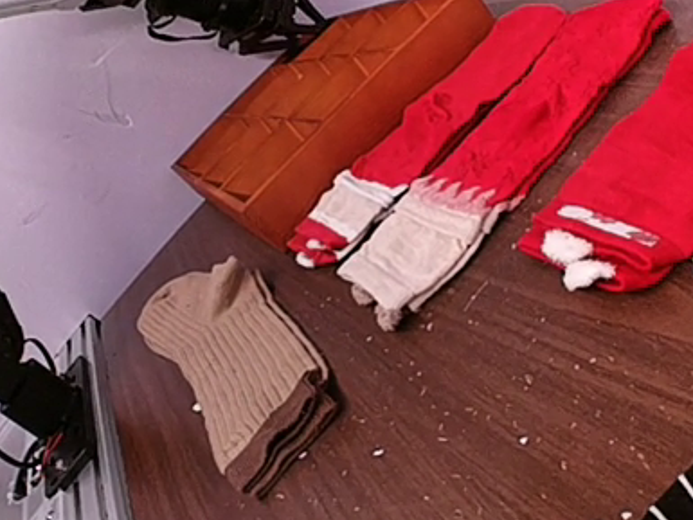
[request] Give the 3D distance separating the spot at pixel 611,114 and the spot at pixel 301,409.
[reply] 23 centimetres
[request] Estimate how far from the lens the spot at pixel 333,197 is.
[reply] That's 44 centimetres.
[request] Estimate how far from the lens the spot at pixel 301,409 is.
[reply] Estimated at 30 centimetres.
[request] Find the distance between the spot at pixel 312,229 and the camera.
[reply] It's about 43 centimetres away.
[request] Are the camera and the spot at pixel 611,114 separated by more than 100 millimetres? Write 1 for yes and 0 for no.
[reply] 1
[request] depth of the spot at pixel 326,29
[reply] Maybe 68 centimetres.
